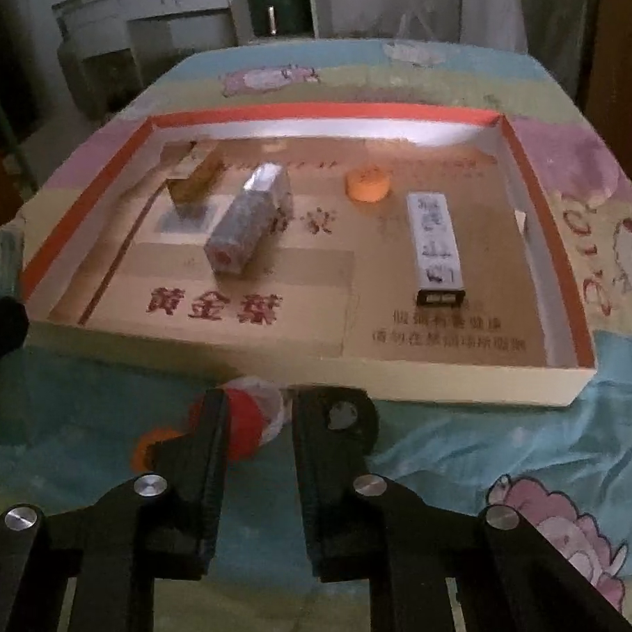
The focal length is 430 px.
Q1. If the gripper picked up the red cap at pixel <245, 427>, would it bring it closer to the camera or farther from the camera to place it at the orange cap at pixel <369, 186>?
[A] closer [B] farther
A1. [B] farther

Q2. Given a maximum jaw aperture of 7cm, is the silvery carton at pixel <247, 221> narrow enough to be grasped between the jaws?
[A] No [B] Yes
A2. [B] Yes

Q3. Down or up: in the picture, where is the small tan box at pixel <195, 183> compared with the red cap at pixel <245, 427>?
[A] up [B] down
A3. [A] up

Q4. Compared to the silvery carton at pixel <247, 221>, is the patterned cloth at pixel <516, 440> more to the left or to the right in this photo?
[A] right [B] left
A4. [A] right

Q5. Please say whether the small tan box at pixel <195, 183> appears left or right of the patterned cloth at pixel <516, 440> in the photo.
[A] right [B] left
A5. [B] left

